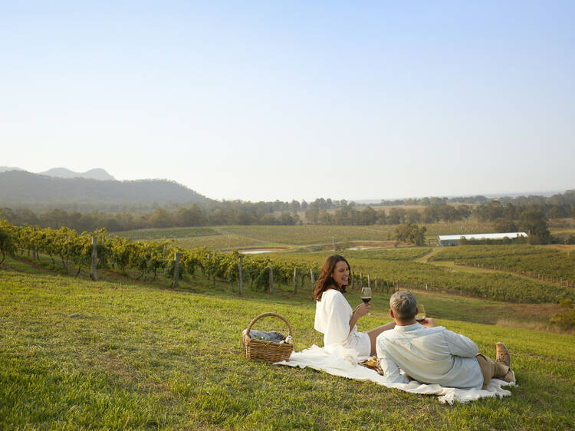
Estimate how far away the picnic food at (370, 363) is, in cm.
422.3
